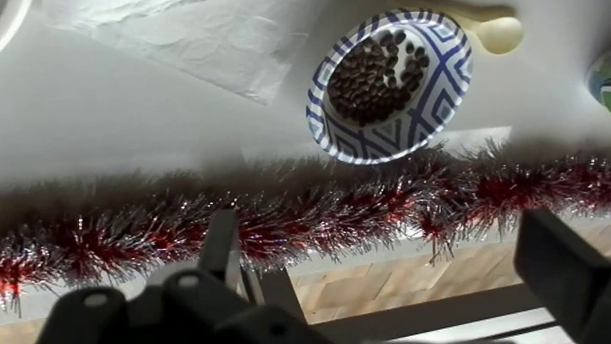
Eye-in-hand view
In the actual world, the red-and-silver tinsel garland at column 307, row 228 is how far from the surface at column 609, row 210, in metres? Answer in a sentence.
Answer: Measured in 3D, the distance from the red-and-silver tinsel garland at column 307, row 228 to the surface at column 609, row 210 is 0.396 m.
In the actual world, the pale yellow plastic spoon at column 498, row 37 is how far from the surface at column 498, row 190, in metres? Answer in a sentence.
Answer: Measured in 3D, the distance from the pale yellow plastic spoon at column 498, row 37 to the surface at column 498, row 190 is 0.177 m.
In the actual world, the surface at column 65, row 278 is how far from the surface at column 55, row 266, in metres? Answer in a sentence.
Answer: Measured in 3D, the distance from the surface at column 65, row 278 to the surface at column 55, row 266 is 0.015 m.
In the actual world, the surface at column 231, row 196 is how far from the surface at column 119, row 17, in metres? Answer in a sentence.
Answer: Measured in 3D, the distance from the surface at column 231, row 196 to the surface at column 119, row 17 is 0.204 m.
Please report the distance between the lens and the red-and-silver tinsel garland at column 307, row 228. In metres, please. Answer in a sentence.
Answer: Measured from the camera, the red-and-silver tinsel garland at column 307, row 228 is 0.518 m away.
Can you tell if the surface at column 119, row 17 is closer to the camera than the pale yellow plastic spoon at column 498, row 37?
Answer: Yes
